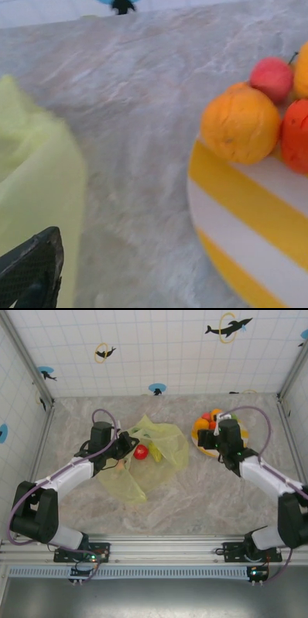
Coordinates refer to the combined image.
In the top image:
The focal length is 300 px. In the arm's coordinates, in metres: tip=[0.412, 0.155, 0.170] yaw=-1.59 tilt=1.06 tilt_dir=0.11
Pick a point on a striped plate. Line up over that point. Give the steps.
Striped plate: pixel (281, 217)
Where the gripper would land: (235, 294)
Offset right in the image ≈ 0.041 m
Offset up in the image ≈ 0.055 m
Image right, in the arm's axes = (cos(yaw), sin(yaw)) = (cos(-1.59), sin(-1.59)) = (-0.019, -1.000)
Image up, in the arm's axes = (-sin(yaw), cos(yaw)) = (1.000, -0.019)
Move = offset right × image right + offset up × image up = 0.041 × (-0.019, -1.000) + 0.055 × (1.000, -0.019) = (0.054, -0.042) m
Target = tip + move = (0.412, 0.155) + (0.054, -0.042) = (0.466, 0.113) m
Distance to move = √(0.054² + (-0.042)²) = 0.068 m
Lined up before the move (within 0.02 m)? 0.068 ≥ 0.02, so no
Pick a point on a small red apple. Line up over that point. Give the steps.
Small red apple: pixel (272, 80)
Where the gripper would land: (235, 294)
Offset right in the image ≈ 0.052 m
Offset up in the image ≈ 0.168 m
Image right, in the arm's axes = (cos(yaw), sin(yaw)) = (cos(-1.59), sin(-1.59)) = (-0.019, -1.000)
Image up, in the arm's axes = (-sin(yaw), cos(yaw)) = (1.000, -0.019)
Move = offset right × image right + offset up × image up = 0.052 × (-0.019, -1.000) + 0.168 × (1.000, -0.019) = (0.167, -0.055) m
Target = tip + move = (0.412, 0.155) + (0.167, -0.055) = (0.579, 0.100) m
Distance to move = √(0.167² + (-0.055)²) = 0.176 m
Lined up before the move (within 0.02 m)? 0.176 ≥ 0.02, so no
